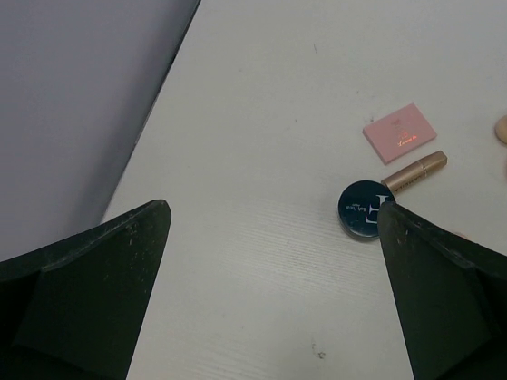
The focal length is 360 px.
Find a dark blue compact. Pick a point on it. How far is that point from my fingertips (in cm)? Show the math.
Where the fingertips would meet: pixel (273, 208), depth ≈ 14.9 cm
Dark blue compact: pixel (361, 200), depth ≈ 38.3 cm
Forward = object depth - fingertip depth = 38.3 - 14.9 = 23.4 cm
Right of the fingertips ≈ 8.6 cm
Down from the fingertips ≈ 1.8 cm
Distance = √(forward² + right² + down²) = √(23.4² + 8.6² + 1.8²) = 25.0 cm
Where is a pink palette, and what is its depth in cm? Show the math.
Location: (400, 132)
Opposite edges: (372, 147), (424, 119)
Span in pixels = √((424 - 372)² + (147 - 119)²) = 59 px
Actual span ≈ 7.4 cm
Depth = focal length · actual span / span in pixels = 360 · 7.4 / 59 = 45.2 cm
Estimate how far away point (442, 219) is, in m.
0.393
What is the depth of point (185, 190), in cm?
43.1
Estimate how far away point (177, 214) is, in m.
0.420
